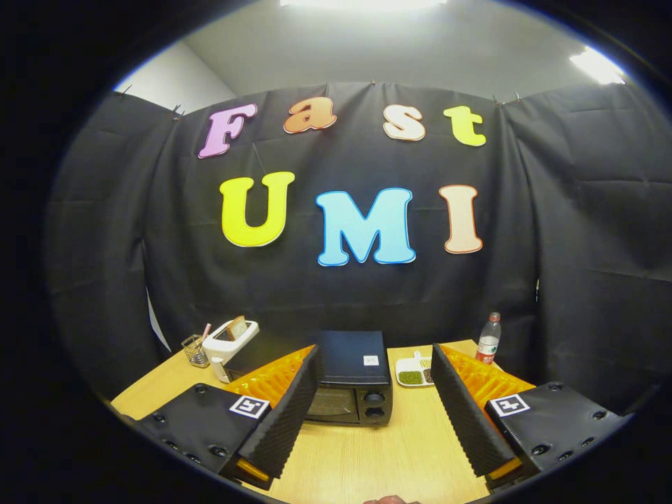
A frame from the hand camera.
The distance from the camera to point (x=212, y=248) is 0.848 m.
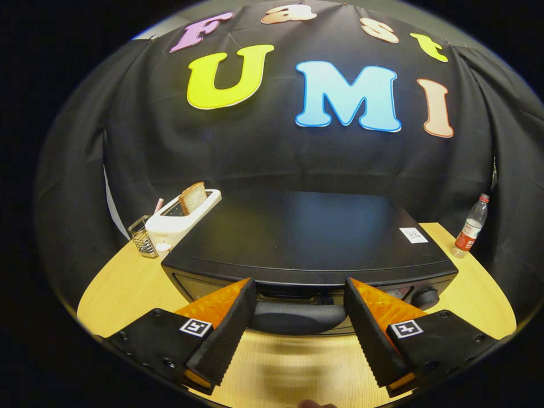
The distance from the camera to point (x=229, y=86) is 0.457 m.
